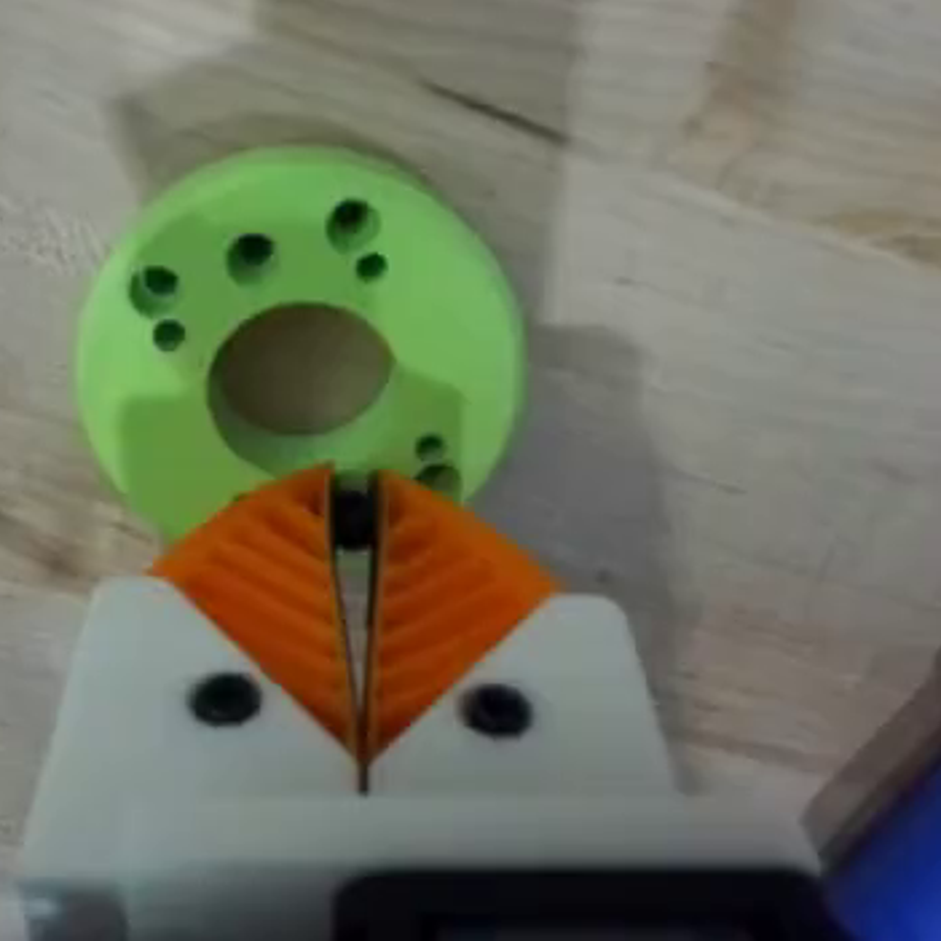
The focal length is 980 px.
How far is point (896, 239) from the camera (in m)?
0.20
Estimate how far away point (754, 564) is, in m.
0.24
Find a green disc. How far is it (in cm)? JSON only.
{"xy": [298, 226], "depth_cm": 17.6}
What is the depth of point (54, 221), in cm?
19.3
